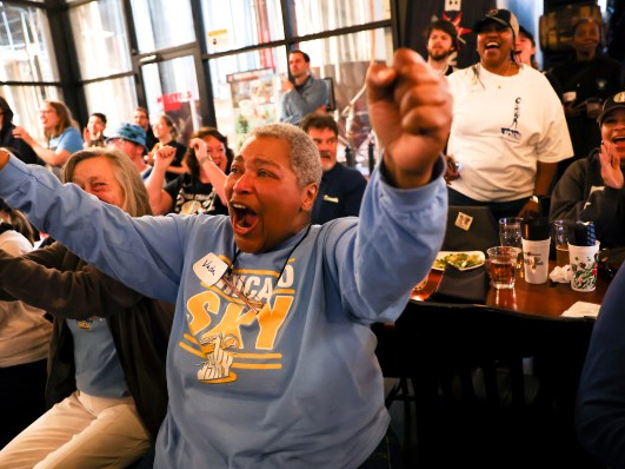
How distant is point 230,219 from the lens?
4.61 ft

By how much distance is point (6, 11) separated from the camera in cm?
737

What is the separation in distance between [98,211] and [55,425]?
27.7 inches

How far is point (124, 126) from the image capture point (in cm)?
384

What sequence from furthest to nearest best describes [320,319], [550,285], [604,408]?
[550,285]
[320,319]
[604,408]

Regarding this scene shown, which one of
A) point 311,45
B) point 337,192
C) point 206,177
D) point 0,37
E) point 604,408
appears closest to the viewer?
point 604,408

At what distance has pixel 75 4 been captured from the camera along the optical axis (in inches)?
305

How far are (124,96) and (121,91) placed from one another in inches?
3.2

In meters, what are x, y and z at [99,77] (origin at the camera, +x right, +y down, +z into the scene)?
(-3.35, -2.47, 7.94)

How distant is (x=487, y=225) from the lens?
2309 mm

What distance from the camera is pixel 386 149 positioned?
752 mm

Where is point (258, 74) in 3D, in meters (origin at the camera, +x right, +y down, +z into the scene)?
(-0.69, -2.05, 6.41)

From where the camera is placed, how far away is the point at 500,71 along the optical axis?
2865mm

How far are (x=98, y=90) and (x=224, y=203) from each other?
6.16m

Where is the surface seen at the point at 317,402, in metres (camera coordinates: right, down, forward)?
(0.01, 0.36, 1.06)

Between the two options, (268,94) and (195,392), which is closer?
(195,392)

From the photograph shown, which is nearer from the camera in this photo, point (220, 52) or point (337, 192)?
point (337, 192)

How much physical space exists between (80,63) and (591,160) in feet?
26.5

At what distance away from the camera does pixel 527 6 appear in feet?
17.7

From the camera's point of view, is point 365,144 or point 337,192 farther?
point 365,144

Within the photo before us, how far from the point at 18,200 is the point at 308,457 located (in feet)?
3.06

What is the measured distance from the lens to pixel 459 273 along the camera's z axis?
186cm

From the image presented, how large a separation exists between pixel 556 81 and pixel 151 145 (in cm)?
466
